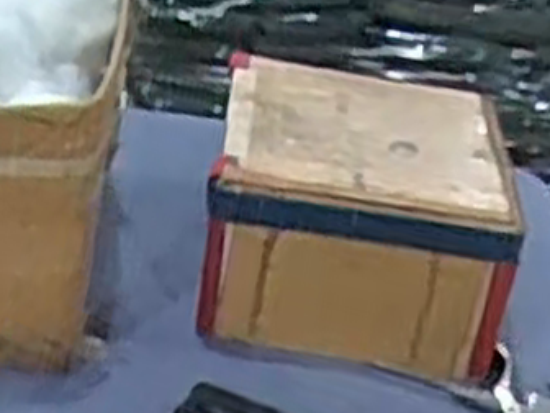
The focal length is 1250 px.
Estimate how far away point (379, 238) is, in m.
0.880
